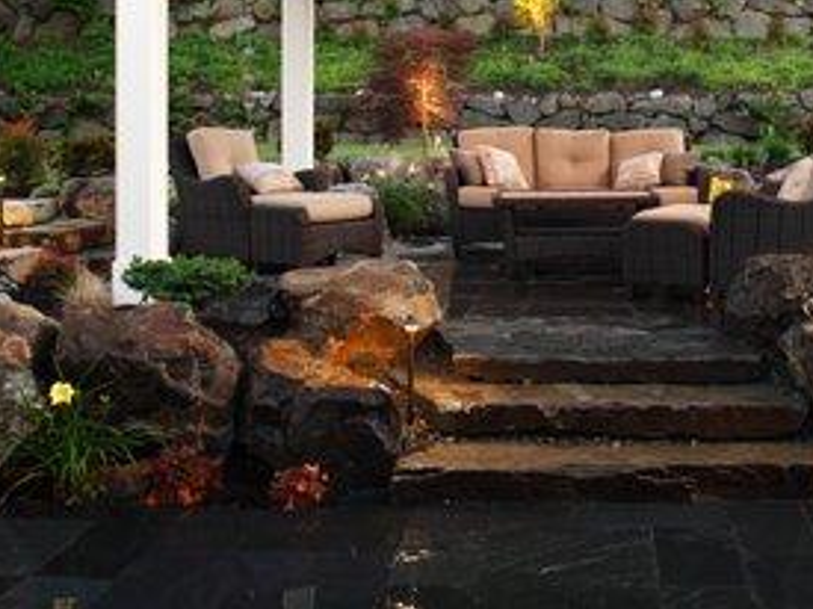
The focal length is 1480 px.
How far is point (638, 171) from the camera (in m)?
10.477
